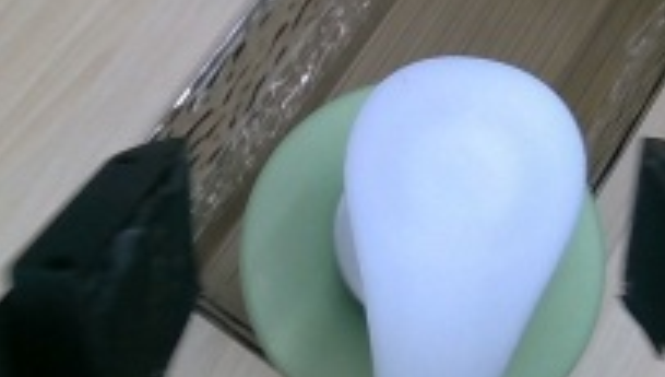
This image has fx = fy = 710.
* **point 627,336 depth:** 32.7 cm
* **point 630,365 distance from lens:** 32.4 cm
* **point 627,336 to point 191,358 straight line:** 20.2 cm
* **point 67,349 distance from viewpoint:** 7.0 cm
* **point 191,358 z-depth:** 33.7 cm
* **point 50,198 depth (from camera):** 35.7 cm
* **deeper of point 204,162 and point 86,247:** Point 204,162
